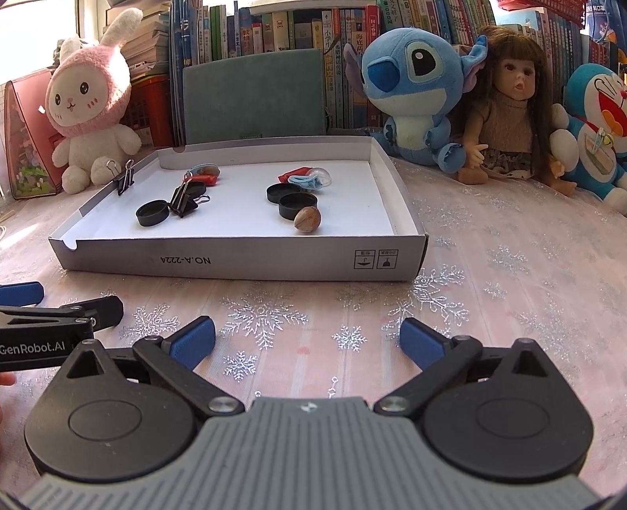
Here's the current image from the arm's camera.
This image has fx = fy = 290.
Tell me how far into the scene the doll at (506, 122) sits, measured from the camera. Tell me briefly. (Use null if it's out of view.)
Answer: Roughly 306 mm from the viewpoint.
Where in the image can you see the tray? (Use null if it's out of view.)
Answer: (235, 263)
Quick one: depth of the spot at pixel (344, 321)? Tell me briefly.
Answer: Approximately 161 mm.
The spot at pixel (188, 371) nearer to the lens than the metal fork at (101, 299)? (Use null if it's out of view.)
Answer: null
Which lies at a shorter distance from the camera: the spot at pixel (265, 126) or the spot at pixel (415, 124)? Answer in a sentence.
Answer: That would be the spot at pixel (415, 124).
